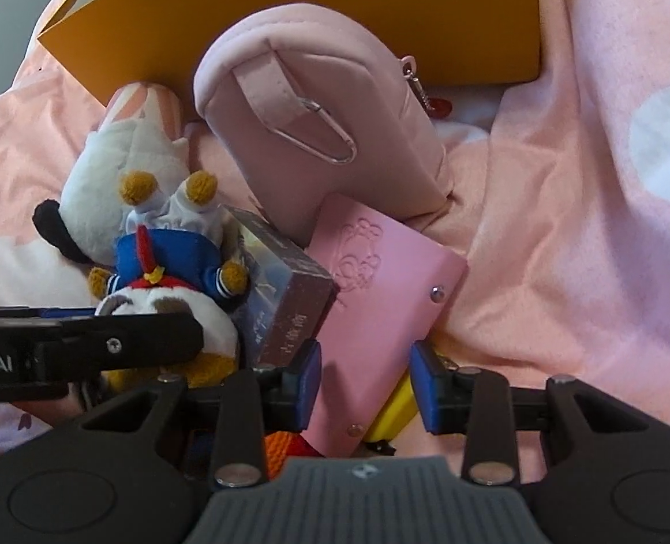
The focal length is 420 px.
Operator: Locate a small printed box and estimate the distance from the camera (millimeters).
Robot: x=286, y=297, 173 millimeters
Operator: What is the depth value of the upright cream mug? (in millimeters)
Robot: No upright cream mug in view, so I can't say.
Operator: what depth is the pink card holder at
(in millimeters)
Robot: 173 millimeters
